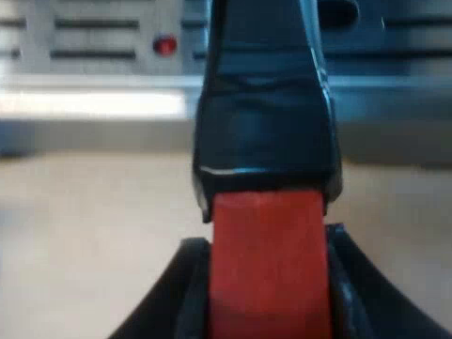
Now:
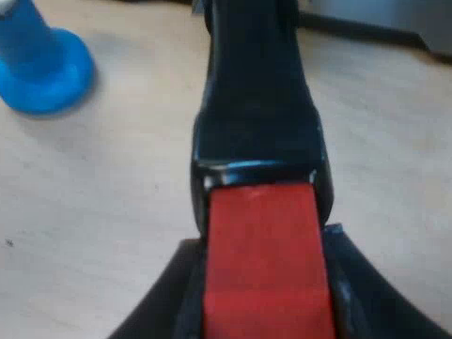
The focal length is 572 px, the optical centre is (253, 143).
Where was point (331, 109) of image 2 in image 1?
hidden
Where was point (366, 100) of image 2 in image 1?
hidden
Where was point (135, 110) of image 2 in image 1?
[38, 291]
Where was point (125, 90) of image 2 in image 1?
[23, 268]
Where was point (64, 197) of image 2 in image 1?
out of view
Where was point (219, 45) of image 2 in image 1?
moved
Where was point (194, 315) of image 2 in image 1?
on the gripper
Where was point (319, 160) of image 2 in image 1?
on the gripper
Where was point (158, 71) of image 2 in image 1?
[57, 236]
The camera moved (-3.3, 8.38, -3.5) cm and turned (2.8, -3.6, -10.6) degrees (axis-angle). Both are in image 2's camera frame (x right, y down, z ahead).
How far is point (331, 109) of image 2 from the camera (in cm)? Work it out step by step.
Same point in image 1: hidden, so can't triangulate
Estimated depth ≈ 31.3 cm
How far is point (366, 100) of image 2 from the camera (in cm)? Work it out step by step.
Same point in image 1: hidden, so can't triangulate
Estimated depth ≈ 31.5 cm
